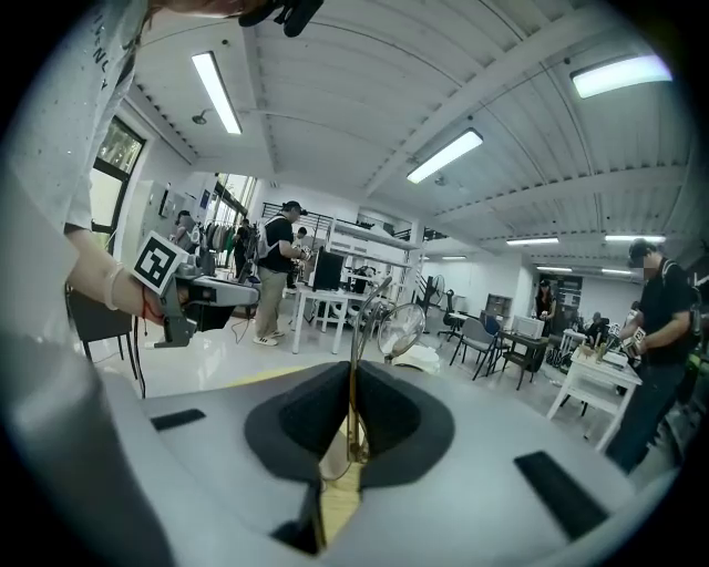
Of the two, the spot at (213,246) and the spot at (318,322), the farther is the spot at (213,246).
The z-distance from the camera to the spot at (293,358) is 1.75 m.
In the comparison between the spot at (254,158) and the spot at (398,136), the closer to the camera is the spot at (398,136).
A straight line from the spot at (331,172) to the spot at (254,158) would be 1.55 m long.
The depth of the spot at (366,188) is 3.24 m.
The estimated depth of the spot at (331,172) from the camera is 2.90 m.
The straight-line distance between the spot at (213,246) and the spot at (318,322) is 3.63 m.
